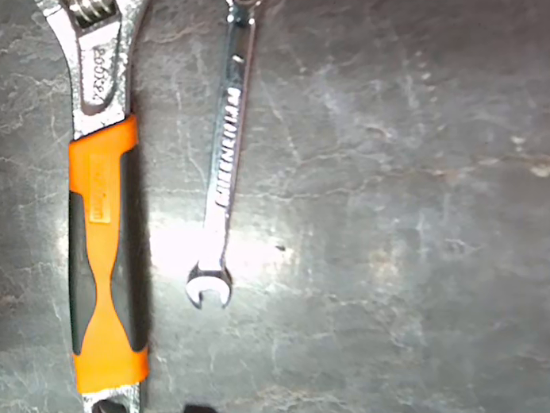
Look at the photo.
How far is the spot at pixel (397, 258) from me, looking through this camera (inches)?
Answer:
The spot at pixel (397, 258) sits about 7.9 in away.
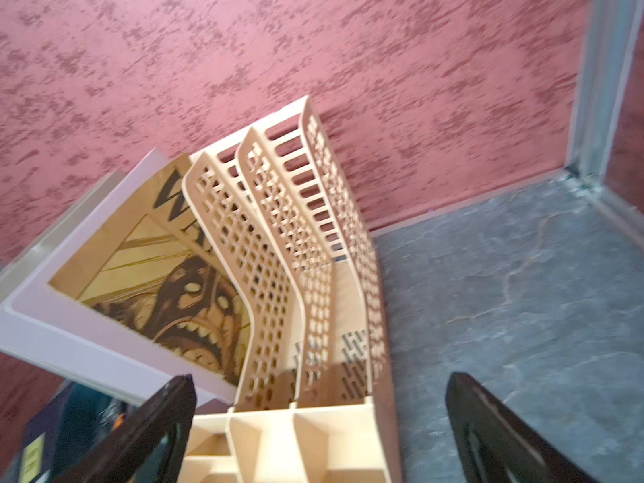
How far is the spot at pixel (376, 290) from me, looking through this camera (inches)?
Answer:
The spot at pixel (376, 290) sits about 16.3 in away.
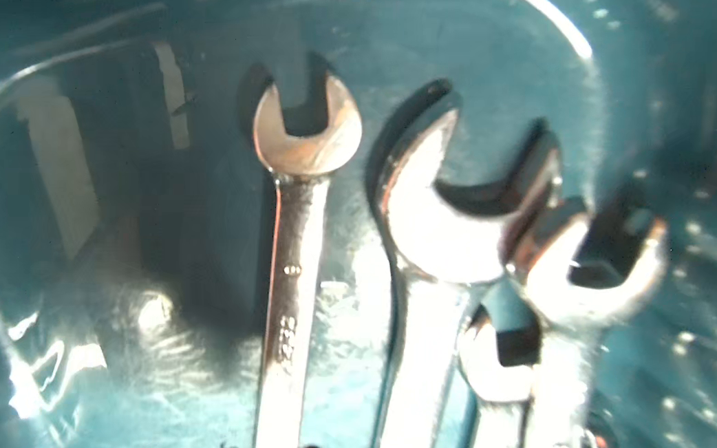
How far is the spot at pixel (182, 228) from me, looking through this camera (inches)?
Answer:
The spot at pixel (182, 228) sits about 3.5 in away.
